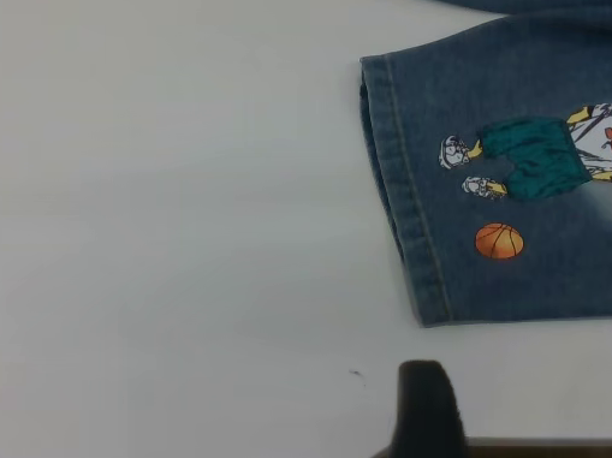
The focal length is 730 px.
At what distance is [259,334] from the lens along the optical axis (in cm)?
38.5

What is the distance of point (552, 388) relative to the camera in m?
0.35

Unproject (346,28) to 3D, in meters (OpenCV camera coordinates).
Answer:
(0.027, -0.132, 0.486)

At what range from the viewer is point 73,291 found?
410 mm

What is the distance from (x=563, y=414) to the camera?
34.7 centimetres

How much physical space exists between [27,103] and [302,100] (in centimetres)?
17.8

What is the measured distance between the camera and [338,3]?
49.8 centimetres

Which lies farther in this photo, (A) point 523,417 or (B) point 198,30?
(B) point 198,30

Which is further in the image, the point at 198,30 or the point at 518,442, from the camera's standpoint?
the point at 198,30

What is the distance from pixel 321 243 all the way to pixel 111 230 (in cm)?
12.2

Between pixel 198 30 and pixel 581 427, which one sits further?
pixel 198 30

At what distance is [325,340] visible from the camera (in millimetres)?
379

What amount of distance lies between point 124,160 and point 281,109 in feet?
0.33

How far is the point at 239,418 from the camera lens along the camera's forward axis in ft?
1.19

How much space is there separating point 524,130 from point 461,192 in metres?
0.06

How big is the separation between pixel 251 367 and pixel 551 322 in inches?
6.05

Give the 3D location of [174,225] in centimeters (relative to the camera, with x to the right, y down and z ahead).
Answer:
(-7.5, -0.2, 42.4)

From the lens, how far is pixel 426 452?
0.10 meters

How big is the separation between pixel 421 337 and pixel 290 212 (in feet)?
0.34

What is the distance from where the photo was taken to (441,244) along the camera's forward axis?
0.40m

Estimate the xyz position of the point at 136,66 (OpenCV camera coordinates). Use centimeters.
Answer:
(-11.1, -10.6, 48.8)
